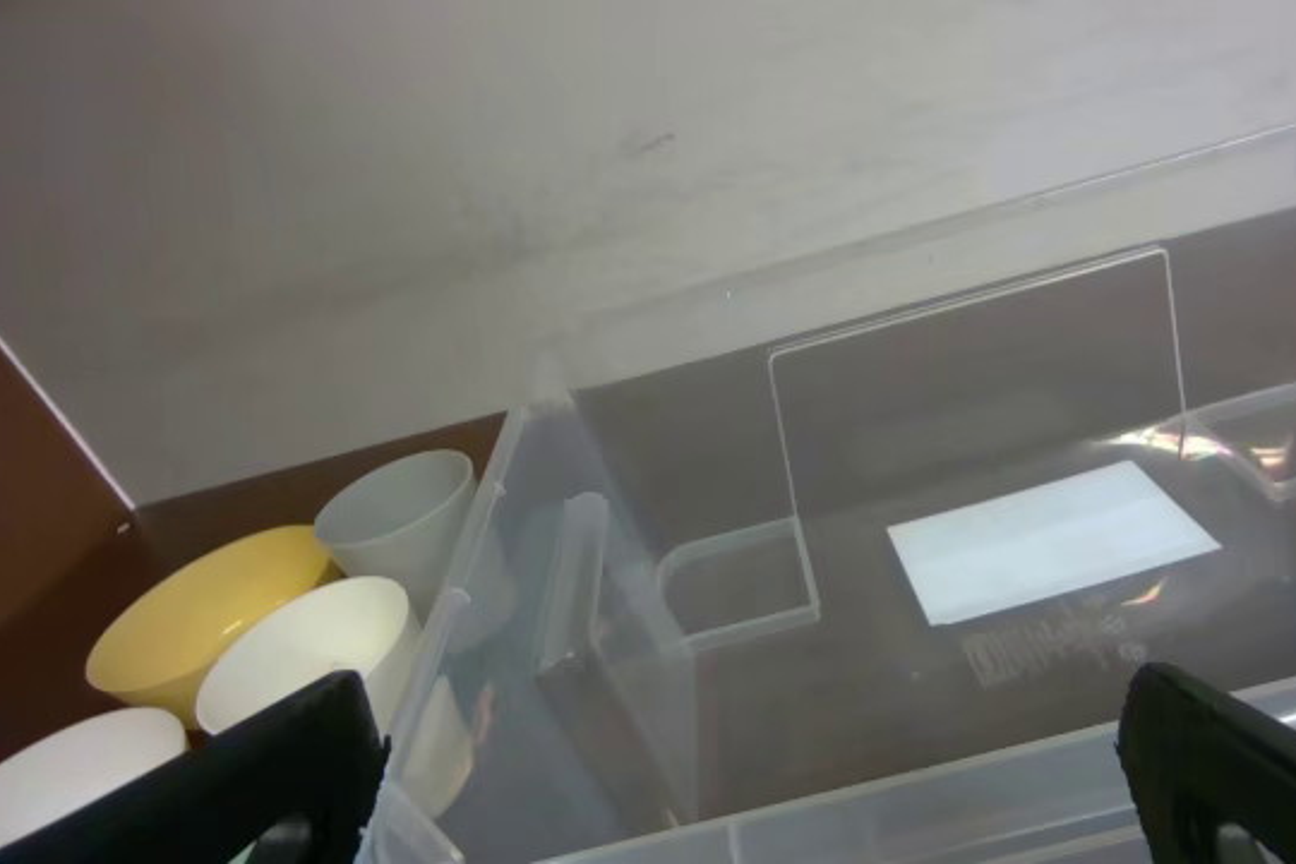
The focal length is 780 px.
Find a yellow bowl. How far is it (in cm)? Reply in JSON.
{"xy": [176, 627], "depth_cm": 41.9}
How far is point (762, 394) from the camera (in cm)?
36.9
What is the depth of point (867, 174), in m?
0.57
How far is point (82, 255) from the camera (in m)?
0.57
